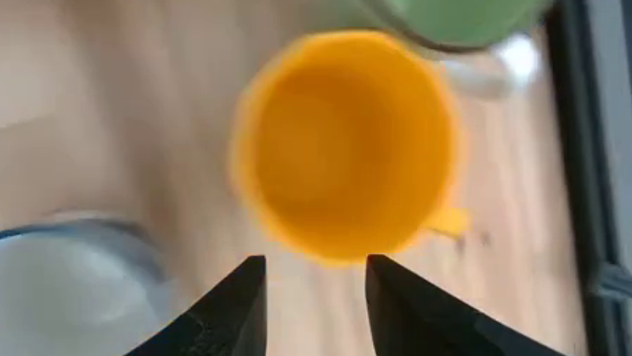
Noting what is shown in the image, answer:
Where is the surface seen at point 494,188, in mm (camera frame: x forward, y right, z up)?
(309, 116, -7)

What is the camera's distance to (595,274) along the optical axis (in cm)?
32.5

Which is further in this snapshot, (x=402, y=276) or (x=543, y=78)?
(x=543, y=78)

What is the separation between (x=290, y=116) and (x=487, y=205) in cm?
14.5

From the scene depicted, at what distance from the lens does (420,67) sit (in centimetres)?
18.2

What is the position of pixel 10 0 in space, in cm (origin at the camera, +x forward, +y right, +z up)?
(21.8, -15.3, 8.9)

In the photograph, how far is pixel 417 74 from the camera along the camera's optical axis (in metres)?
0.187

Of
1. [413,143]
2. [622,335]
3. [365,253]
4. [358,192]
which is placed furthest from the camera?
[622,335]

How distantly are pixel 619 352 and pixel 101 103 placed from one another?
386 millimetres

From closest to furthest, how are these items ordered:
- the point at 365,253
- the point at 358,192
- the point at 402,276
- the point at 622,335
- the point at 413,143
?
the point at 402,276 → the point at 365,253 → the point at 413,143 → the point at 358,192 → the point at 622,335

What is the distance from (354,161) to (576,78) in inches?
6.24

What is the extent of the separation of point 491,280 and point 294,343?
0.140m

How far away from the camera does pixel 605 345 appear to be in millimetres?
340

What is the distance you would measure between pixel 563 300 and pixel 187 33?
0.308m

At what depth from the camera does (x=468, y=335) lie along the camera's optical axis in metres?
0.068

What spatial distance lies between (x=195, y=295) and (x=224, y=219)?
47mm

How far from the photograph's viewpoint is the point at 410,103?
207 mm

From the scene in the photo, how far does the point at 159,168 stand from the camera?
245 mm

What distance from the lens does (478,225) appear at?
1.009 ft

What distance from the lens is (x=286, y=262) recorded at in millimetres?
272

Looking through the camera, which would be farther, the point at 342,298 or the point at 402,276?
the point at 342,298

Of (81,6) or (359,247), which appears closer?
(359,247)

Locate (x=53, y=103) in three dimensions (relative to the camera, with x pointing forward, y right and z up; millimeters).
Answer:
(227, -137, 39)
